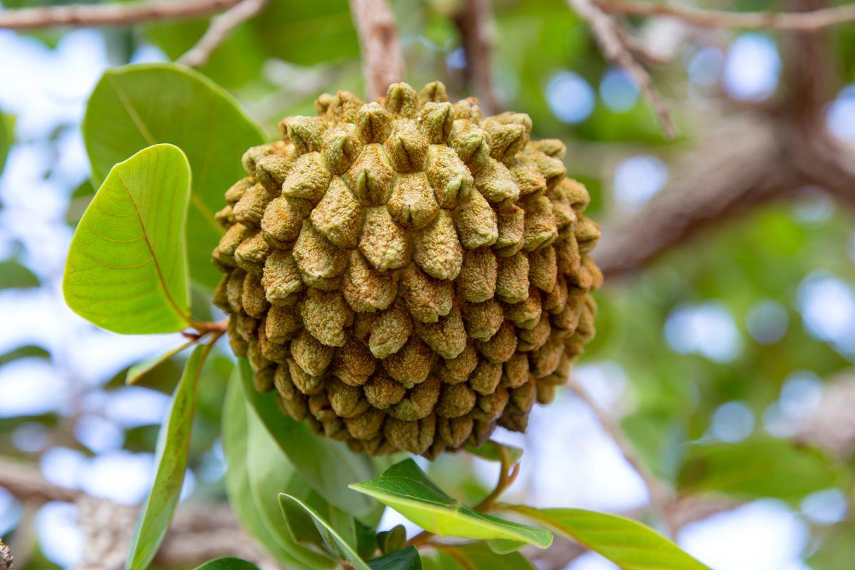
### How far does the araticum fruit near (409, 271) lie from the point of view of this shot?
37.7 cm

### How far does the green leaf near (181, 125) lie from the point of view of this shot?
43.5 cm

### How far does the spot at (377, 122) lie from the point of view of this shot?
38.3 cm

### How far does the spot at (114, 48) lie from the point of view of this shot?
63.7 cm

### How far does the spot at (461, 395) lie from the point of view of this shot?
39.1 cm

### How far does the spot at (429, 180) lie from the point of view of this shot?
37.8 cm

